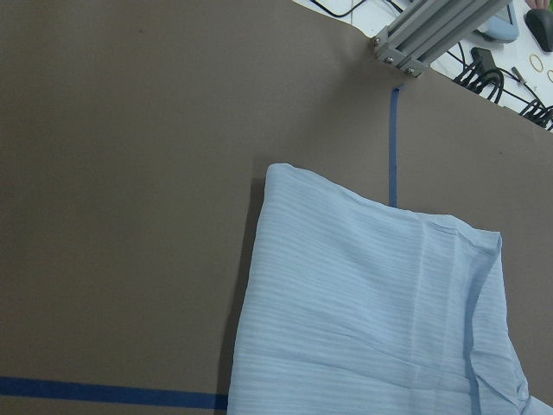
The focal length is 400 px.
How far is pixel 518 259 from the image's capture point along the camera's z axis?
48.5cm

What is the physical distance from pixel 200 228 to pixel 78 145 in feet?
0.355

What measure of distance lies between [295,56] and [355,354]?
0.969 feet

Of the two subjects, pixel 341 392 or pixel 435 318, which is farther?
pixel 435 318

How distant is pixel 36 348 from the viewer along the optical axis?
0.811 ft

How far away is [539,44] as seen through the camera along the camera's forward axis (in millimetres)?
911

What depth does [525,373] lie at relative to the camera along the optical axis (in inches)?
17.03

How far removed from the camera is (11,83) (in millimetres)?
286

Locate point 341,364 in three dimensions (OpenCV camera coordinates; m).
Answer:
(0.054, 0.129, 0.336)

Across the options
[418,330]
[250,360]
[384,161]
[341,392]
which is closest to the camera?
[250,360]

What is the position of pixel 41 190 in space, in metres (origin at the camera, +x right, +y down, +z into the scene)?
(-0.161, -0.013, 0.274)

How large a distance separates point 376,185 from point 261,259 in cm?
15.8

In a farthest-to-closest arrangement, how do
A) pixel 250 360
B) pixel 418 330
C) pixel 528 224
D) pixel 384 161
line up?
pixel 528 224 → pixel 384 161 → pixel 418 330 → pixel 250 360

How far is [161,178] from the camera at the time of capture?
0.315 metres

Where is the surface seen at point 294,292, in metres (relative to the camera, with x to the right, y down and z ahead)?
(0.014, 0.069, 0.337)

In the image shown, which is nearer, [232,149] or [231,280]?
[231,280]

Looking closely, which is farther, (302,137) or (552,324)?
(552,324)

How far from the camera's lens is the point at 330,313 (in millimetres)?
347

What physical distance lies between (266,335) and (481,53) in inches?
27.78

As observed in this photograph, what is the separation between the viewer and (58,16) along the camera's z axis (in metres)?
0.316

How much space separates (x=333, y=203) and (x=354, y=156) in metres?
0.065

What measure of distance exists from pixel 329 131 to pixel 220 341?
22.9 cm

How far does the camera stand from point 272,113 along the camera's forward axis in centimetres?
38.2
